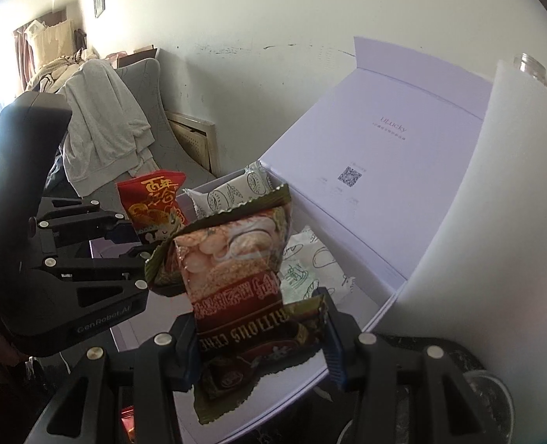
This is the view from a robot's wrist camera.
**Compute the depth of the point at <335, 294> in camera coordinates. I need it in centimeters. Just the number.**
19.4

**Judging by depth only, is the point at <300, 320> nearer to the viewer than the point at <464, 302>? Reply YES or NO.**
YES

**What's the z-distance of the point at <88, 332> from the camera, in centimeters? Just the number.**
7.8

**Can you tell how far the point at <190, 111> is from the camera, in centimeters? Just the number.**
81.7

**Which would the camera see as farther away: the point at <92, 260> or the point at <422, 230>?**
point at <422, 230>

